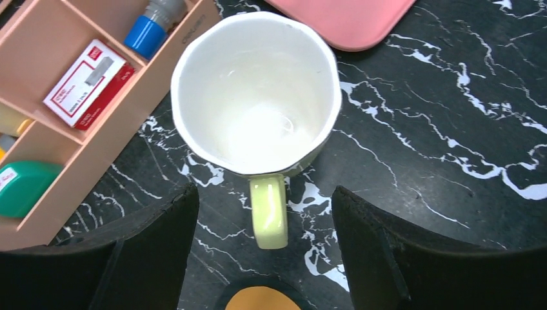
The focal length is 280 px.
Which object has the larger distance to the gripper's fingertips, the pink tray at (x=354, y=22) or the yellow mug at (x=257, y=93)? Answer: pink tray
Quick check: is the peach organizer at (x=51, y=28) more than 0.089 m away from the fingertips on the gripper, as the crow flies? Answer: yes
